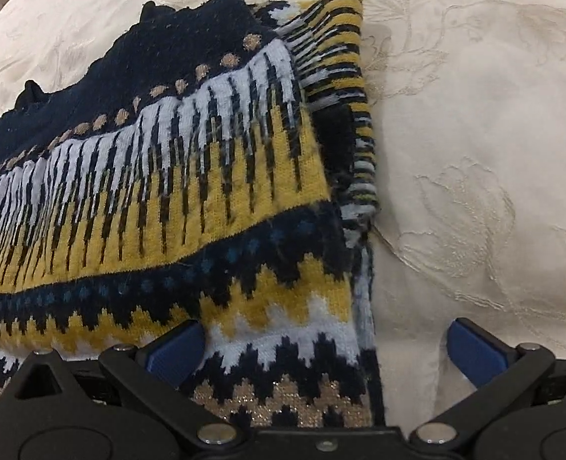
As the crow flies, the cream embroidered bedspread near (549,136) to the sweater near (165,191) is 16.5cm.
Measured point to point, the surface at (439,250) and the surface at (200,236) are 9.0cm apart.
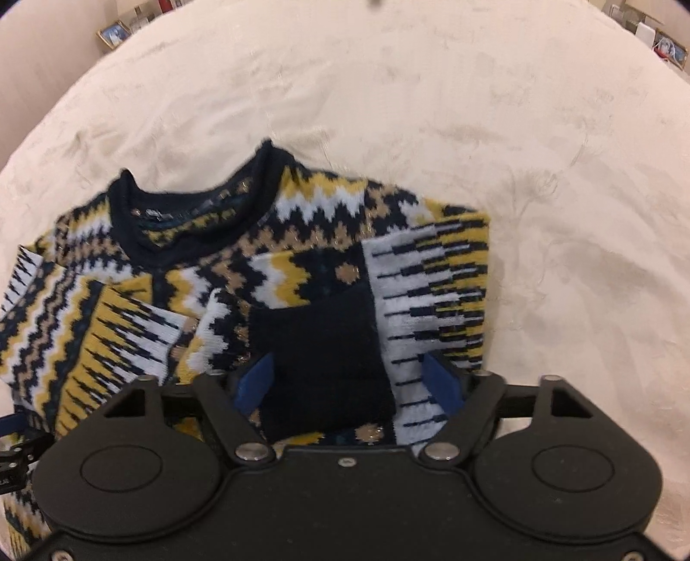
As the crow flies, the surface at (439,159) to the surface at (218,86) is 27.8cm.
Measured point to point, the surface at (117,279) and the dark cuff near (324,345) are 16.6cm apart.
